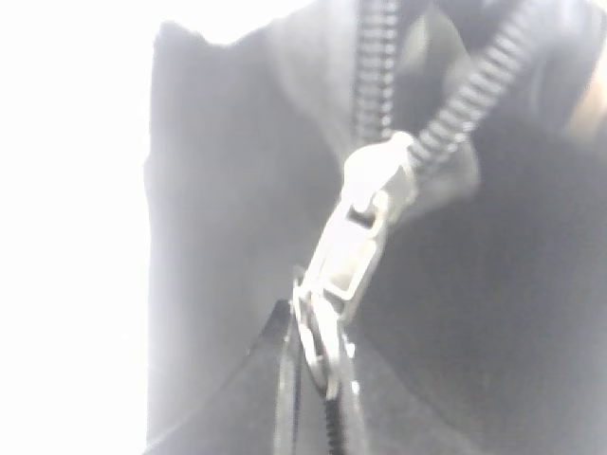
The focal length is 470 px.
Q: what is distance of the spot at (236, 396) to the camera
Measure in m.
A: The spot at (236, 396) sits about 0.08 m away.
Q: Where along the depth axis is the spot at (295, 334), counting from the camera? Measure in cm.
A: It's roughly 10 cm from the lens.
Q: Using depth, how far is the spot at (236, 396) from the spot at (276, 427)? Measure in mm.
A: It's about 12 mm.
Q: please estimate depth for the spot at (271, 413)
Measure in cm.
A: That's 7 cm.
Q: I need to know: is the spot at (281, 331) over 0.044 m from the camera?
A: yes
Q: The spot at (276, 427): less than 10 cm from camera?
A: yes
